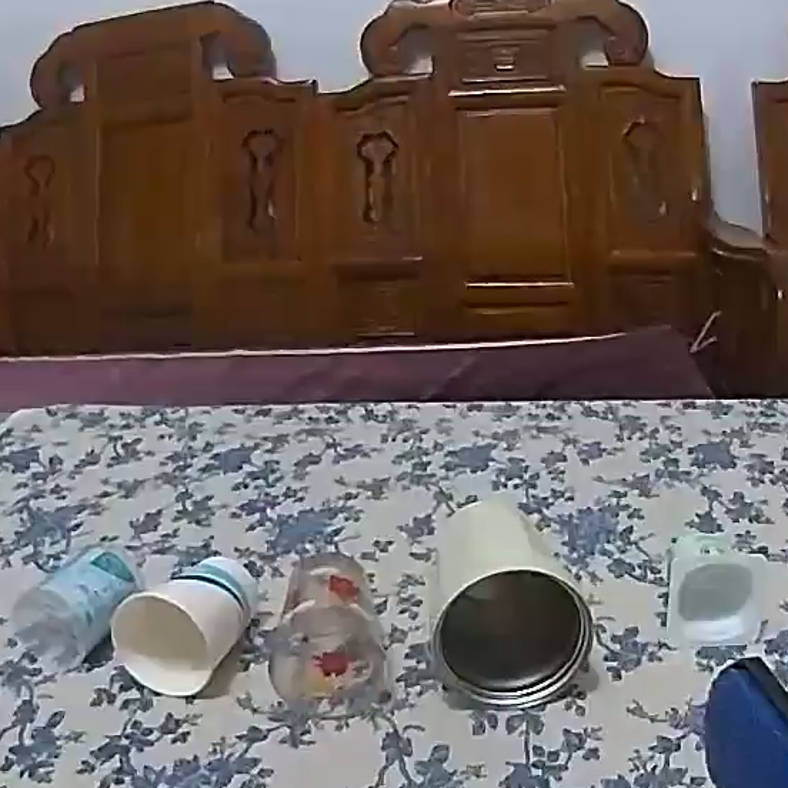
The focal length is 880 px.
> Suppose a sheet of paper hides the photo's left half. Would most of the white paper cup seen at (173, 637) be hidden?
yes
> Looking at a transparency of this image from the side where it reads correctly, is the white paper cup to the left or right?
left
